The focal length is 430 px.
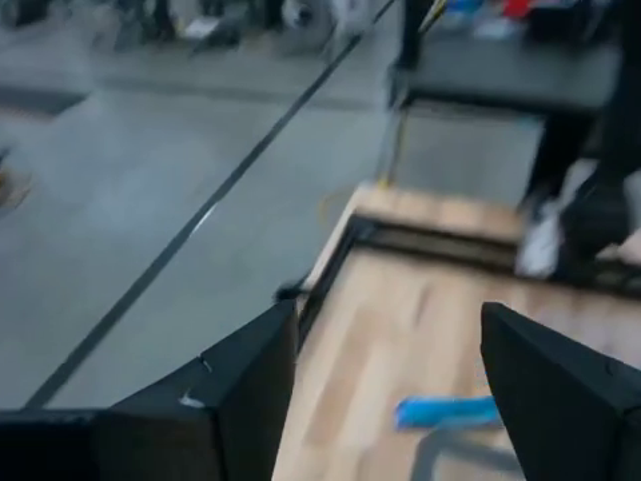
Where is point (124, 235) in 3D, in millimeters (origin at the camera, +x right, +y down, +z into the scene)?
(-962, -23, 2200)

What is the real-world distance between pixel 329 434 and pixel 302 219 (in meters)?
1.63

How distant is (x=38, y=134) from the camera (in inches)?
121.95

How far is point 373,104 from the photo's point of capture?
292.5cm

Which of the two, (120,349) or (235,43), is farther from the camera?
(235,43)

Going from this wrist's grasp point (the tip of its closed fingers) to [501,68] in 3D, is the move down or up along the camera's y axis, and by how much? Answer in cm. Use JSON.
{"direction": "up", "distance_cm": 38.7}

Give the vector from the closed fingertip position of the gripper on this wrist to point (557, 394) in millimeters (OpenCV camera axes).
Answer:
(22, 6, -39)

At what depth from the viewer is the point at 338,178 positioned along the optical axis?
2.34 metres

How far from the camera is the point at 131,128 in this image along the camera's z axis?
3.02 metres

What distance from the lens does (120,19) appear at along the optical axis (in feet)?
13.20

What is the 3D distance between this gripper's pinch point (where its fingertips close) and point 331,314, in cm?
56.0

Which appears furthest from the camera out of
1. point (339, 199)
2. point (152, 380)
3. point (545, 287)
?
point (339, 199)

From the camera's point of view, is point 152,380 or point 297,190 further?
point 297,190

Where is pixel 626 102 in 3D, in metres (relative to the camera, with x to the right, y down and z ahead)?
(0.372, -0.168, 0.498)

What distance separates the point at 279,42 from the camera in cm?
388.4

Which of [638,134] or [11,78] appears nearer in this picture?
[638,134]

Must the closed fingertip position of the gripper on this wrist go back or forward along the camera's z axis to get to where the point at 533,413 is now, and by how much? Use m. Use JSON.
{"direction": "back", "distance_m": 0.031}

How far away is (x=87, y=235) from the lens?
2234mm

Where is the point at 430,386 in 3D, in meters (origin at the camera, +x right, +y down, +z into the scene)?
(0.144, 0.191, 0.554)

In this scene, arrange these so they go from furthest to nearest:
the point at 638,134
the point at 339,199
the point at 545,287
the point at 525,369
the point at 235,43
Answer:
the point at 235,43, the point at 339,199, the point at 545,287, the point at 638,134, the point at 525,369

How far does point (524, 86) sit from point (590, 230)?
1.346 feet

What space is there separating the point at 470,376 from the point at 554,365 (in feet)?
1.76

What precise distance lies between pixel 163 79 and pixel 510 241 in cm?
353.9

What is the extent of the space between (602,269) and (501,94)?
39.5 centimetres

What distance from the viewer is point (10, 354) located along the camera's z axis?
1.75m

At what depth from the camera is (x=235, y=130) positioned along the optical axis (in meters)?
2.85

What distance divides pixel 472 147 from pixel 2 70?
164.96 inches
